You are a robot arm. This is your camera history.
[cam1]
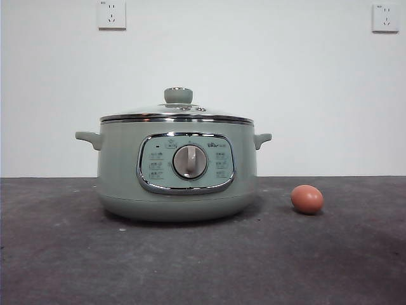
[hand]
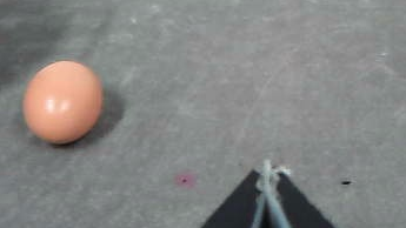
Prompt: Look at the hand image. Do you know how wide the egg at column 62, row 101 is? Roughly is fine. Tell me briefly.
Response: Close to 2 inches.

